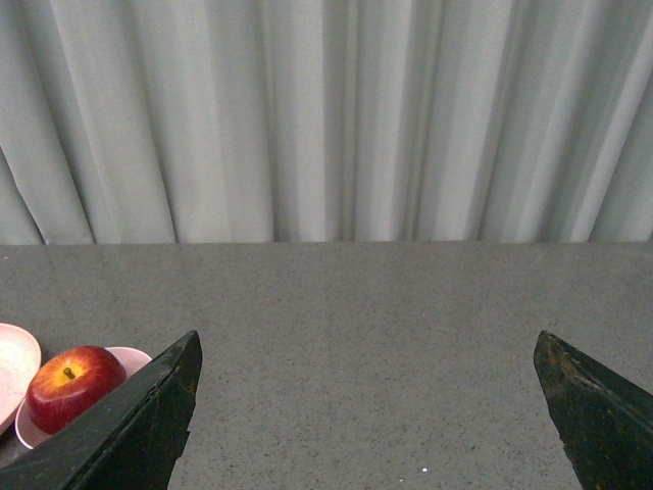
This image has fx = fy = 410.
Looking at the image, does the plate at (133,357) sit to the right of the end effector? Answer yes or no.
No
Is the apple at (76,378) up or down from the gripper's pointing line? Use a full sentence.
In the gripper's frame, pointing straight at the apple at (76,378) requires the gripper to move down.
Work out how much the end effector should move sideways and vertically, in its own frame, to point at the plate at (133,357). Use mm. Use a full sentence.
To line the gripper up with the plate at (133,357) in its own frame, it should move 218 mm to the left and 250 mm down.
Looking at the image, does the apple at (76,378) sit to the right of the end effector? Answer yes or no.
No
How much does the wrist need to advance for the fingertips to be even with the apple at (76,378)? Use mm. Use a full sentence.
The apple at (76,378) lies ahead of the gripper tips, along the gripper axis, by 176 mm.
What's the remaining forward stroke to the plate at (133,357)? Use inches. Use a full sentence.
The approach depth from the fingertips to the plate at (133,357) is about 10 in.
